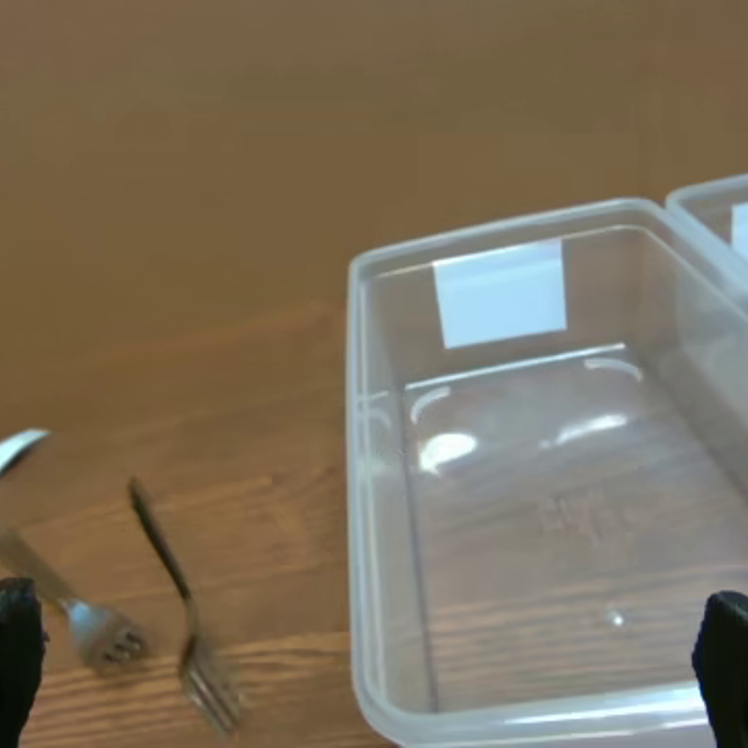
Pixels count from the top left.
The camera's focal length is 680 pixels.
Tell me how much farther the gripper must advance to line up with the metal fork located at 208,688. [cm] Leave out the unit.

13

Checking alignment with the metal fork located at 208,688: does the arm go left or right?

left

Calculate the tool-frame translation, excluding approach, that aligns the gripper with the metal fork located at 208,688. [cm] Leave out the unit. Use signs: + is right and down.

[-7, 18]

